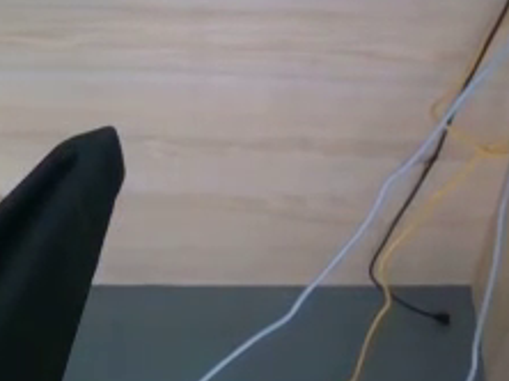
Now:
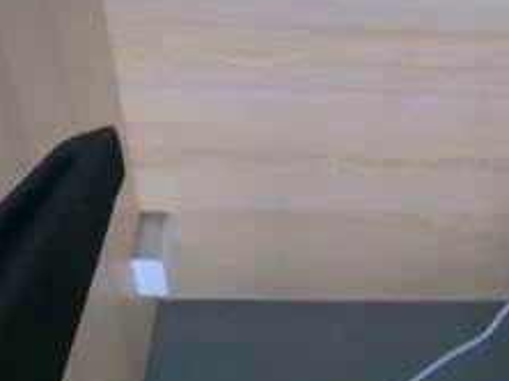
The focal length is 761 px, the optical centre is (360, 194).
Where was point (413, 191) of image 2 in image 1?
[240, 172]
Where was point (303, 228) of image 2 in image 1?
[139, 209]
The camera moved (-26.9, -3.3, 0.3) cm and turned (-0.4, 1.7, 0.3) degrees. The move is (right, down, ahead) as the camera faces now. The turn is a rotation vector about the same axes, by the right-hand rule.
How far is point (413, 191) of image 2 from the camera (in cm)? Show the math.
Match in image 1: (240, 172)
Lens distortion: small
With the camera's turn undone = (240, 172) rotated by (0.4, -1.7, -0.3) degrees = (217, 167)
Parallax in x = 217 − 413 = -196 px
Pixels from centre = 217 − 360 = -143 px
Depth = (focal length × move right − pixels from centre × move ahead) ÷ parallax = (761 × (-26.9) − (-143) × 0.3) ÷ (-196) = (-20470.9 − (-42.9)) ÷ (-196) = -20428 ÷ (-196) = 104.2 cm
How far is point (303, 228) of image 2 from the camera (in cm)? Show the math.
Match in image 1: (139, 209)
Lens distortion: small
With the camera's turn undone = (139, 209) rotated by (0.4, -1.7, -0.3) degrees = (114, 205)
Parallax in x = 114 − 303 = -189 px
Pixels from centre = 114 − 360 = -246 px
Depth = (focal length × move right − pixels from centre × move ahead) ÷ parallax = (761 × (-26.9) − (-246) × 0.3) ÷ (-189) = (-20470.9 − (-73.8)) ÷ (-189) = -20397.1 ÷ (-189) = 107.9 cm
